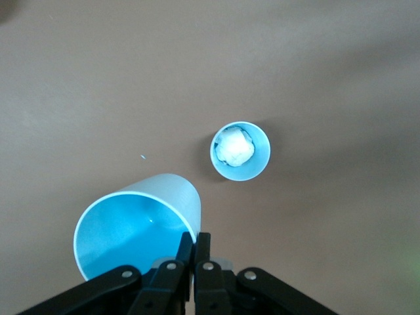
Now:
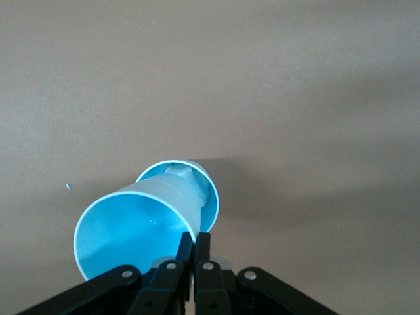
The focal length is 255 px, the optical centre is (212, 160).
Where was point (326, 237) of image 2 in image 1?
[334, 172]
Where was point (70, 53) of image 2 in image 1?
[135, 52]
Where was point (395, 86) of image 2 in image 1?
[377, 55]
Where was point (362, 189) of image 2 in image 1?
[358, 134]
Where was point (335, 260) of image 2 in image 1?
[342, 188]
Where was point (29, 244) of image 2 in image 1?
hidden
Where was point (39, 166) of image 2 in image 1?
[118, 142]
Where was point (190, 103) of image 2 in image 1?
[229, 82]
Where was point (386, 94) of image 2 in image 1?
[371, 62]
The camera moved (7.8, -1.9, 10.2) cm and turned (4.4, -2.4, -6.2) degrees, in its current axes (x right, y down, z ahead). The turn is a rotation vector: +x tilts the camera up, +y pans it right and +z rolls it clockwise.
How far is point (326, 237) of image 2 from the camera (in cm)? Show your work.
Same point in image 1: (334, 172)
Lens distortion: small
With the camera's turn undone = (334, 172) rotated by (-4.4, 2.4, 6.2) degrees = (345, 206)
Parallax in y = 206 - 237 = -31 px
Pixels from centre = 206 - 160 = 46 px
Depth = (focal length * move down - pixels from centre * move ahead) / parallax = (255 * (-1.9) - 46 * 10.2) / (-31) = (-484.5 - 469.2) / (-31) = -953.7 / (-31) = 30.8 cm
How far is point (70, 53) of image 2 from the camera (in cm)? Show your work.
Same point in image 1: (135, 52)
Lens distortion: small
With the camera's turn undone = (135, 52) rotated by (-4.4, 2.4, 6.2) degrees = (159, 69)
Parallax in x = 159 - 70 = 89 px
Pixels from centre = 159 - 212 = -53 px
Depth = (focal length * move right - pixels from centre * move ahead) / parallax = (255 * 7.8 - (-53) * 10.2) / 89 = (1989 - (-540.6)) / 89 = 2529.6 / 89 = 28.4 cm
